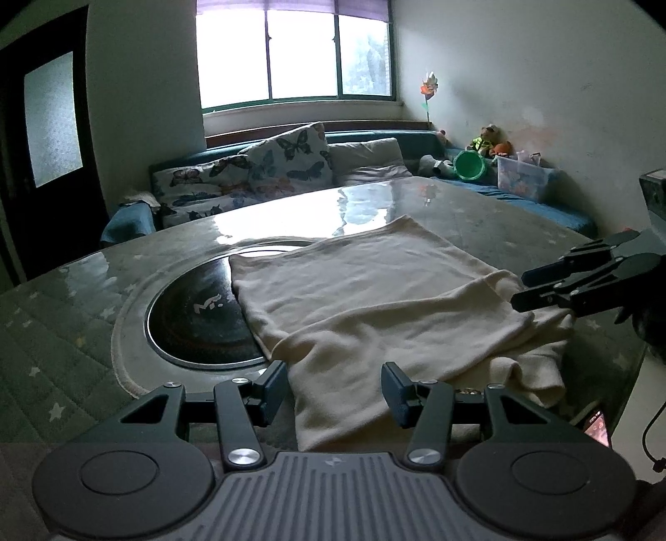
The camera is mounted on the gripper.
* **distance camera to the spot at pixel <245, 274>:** 0.369 meters.
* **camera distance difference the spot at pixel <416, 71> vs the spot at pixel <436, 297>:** 2.160 meters.
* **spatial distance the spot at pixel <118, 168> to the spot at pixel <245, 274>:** 1.906 meters.
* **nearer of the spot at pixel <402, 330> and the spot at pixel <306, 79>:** The spot at pixel <402, 330>.
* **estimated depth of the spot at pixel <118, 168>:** 1.521 meters.
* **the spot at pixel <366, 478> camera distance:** 0.052 meters.
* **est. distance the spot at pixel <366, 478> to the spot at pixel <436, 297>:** 0.248 meters.
